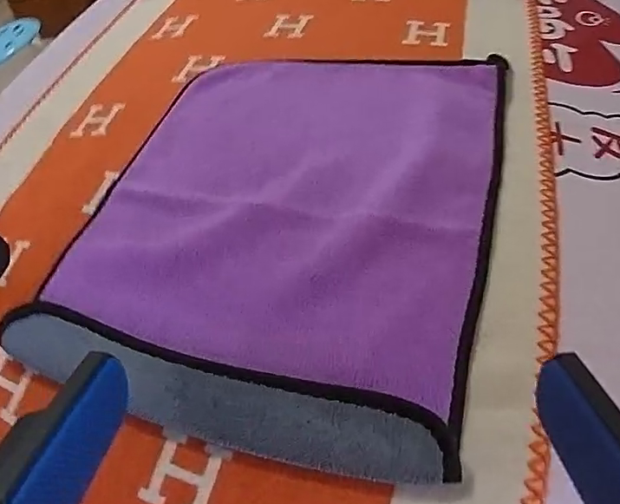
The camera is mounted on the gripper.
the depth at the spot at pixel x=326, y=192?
Relative to the camera, the spot at pixel x=326, y=192 sits at a depth of 362 mm.
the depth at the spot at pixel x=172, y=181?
The distance from the camera to the spot at pixel x=172, y=181 is 397 mm.
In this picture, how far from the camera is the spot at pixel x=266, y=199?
The spot at pixel x=266, y=199 sits 367 mm from the camera.
